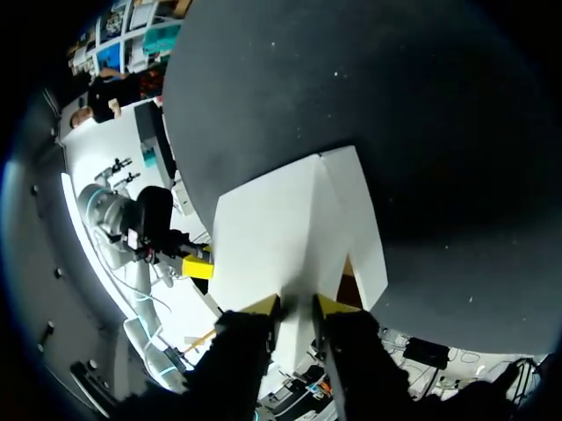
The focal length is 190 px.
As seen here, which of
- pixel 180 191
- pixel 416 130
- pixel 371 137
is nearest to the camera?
pixel 416 130

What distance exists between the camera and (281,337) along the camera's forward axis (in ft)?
0.349

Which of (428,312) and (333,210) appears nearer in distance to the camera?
(333,210)

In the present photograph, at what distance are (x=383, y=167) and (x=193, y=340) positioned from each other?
1.885 m

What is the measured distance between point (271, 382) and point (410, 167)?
484.4 centimetres

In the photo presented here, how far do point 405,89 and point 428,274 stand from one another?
0.485ft

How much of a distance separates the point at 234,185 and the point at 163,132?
1.196 meters

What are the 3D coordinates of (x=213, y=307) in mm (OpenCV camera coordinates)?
(-1493, 1548, 2978)

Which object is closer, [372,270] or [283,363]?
[283,363]

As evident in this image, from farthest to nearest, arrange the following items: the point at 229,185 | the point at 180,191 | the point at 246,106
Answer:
the point at 180,191 > the point at 229,185 > the point at 246,106

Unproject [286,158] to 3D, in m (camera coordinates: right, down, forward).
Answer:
(-0.007, -0.071, 0.188)

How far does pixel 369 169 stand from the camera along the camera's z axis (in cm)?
12.9

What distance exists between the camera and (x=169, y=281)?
53.39 inches

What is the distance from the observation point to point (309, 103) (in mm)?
132

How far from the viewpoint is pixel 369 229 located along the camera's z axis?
13.1 centimetres

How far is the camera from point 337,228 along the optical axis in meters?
0.111

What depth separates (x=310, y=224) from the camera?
0.330 feet

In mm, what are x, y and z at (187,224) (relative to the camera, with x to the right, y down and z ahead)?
(-1849, -15, 2838)

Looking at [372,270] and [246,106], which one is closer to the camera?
[372,270]

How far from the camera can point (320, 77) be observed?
11.2 cm

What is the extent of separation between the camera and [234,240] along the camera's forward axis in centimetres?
17.7

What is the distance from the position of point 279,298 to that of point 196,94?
39.3 centimetres

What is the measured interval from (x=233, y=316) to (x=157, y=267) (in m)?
1.726
